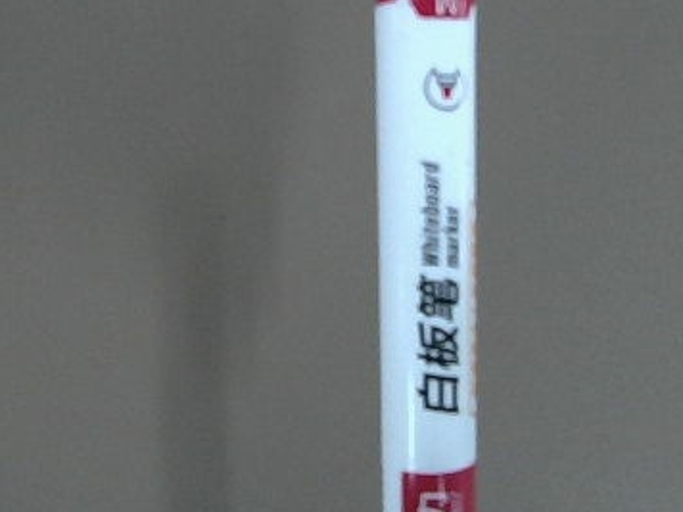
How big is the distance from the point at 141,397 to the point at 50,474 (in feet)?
0.105

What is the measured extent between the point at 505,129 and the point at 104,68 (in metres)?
0.111

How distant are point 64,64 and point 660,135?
0.165 metres

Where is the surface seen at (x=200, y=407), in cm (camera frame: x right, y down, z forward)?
(-3.8, 4.1, 24.9)

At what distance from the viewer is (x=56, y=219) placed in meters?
0.244

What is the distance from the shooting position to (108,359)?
247 mm

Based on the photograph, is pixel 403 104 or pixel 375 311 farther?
pixel 375 311

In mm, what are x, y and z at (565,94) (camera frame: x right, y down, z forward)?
(62, -44, 242)

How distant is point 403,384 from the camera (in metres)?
0.133

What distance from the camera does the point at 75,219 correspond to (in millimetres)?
244

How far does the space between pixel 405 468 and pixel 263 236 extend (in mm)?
120

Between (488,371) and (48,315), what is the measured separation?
0.121 m

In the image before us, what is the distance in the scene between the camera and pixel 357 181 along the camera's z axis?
24.4 cm

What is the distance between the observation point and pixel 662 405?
0.249 meters

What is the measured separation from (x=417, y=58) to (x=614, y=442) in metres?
0.161

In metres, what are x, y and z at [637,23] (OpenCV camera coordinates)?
(0.082, -0.064, 0.239)

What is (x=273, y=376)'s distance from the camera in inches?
9.77

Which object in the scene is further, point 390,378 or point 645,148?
point 645,148

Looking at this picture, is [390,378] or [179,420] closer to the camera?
[390,378]

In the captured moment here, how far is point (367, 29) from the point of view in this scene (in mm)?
240

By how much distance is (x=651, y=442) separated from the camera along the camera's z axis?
0.818 ft
